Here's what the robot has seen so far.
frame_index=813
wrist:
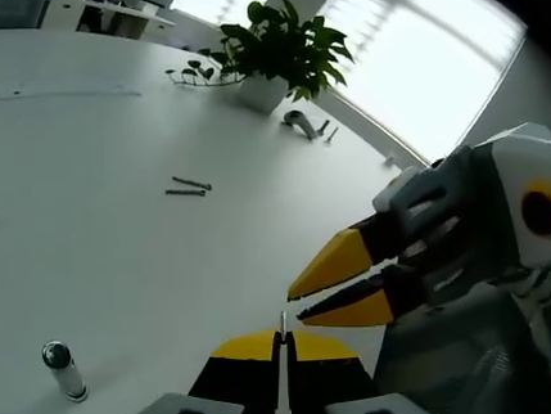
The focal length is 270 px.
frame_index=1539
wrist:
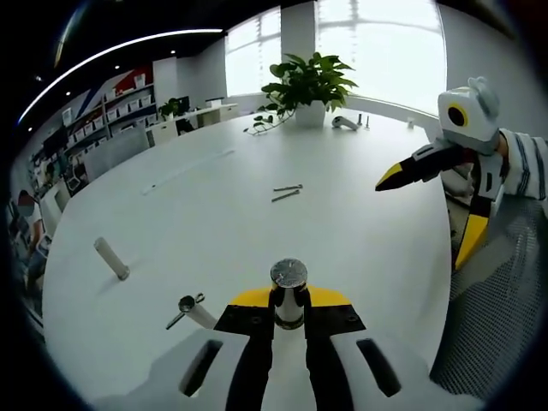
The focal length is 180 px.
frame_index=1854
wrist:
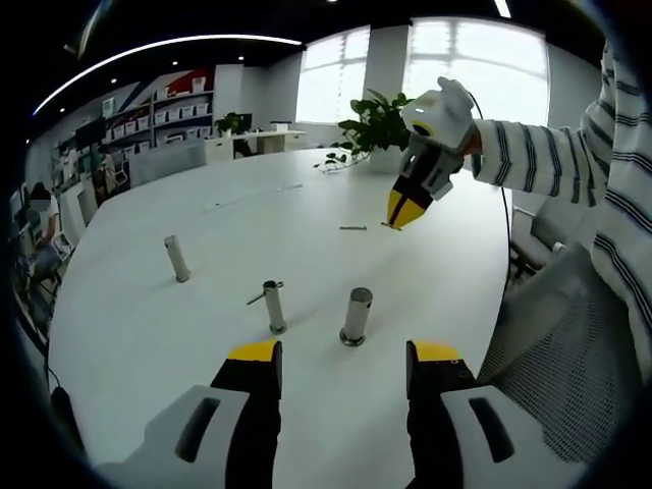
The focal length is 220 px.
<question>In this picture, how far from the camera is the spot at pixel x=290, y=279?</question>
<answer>27.7 cm</answer>
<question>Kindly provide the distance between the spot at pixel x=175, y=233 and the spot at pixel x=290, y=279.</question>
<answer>28.1 cm</answer>
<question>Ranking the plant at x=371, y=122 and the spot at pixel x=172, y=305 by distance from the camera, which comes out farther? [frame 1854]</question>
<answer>the plant at x=371, y=122</answer>
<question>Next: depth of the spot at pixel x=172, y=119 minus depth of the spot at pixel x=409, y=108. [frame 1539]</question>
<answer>76.2 cm</answer>
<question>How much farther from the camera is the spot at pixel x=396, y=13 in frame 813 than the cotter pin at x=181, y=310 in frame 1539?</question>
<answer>174.1 cm</answer>
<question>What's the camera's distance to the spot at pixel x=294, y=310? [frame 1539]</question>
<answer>10.1 cm</answer>
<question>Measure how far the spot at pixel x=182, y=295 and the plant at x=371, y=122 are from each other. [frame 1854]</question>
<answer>82.6 cm</answer>
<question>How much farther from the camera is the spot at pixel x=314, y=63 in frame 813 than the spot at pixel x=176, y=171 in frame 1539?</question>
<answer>27.4 cm</answer>
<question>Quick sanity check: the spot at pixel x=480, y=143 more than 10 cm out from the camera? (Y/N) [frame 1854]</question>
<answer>Y</answer>
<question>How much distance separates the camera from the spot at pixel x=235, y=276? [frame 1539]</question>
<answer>18.3 cm</answer>
